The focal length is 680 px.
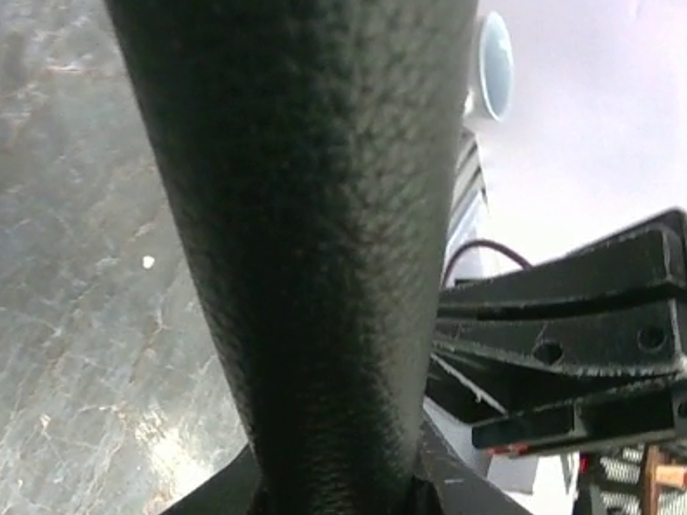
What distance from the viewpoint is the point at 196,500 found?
0.086 metres

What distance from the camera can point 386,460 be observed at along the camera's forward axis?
0.268 feet

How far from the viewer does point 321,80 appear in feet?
0.149

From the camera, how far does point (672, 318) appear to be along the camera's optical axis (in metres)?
0.208

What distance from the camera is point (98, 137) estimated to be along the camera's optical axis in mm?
339

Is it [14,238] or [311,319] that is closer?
[311,319]

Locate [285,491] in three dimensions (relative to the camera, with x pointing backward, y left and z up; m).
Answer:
(-0.083, 0.007, -0.029)

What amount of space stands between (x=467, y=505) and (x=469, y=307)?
161mm

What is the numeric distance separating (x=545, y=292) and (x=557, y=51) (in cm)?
55.1

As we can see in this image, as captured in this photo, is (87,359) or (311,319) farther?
(87,359)

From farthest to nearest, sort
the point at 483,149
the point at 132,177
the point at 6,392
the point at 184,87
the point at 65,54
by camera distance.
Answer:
1. the point at 483,149
2. the point at 132,177
3. the point at 65,54
4. the point at 6,392
5. the point at 184,87

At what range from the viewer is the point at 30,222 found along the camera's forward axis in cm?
30.5

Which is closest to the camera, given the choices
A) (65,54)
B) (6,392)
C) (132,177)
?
(6,392)

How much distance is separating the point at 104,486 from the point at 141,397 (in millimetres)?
49

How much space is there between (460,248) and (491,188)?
0.482 ft

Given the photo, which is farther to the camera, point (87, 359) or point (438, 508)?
point (87, 359)

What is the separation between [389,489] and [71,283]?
0.894ft

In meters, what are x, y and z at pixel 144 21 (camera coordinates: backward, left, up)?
(-0.046, 0.013, 0.015)

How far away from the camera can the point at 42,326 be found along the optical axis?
1.015 feet

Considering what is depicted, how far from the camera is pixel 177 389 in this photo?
1.261 ft

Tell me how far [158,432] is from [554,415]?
223 millimetres

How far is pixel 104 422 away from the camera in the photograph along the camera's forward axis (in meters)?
0.339

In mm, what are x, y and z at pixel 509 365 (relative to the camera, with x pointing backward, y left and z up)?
(-245, -61, -39)
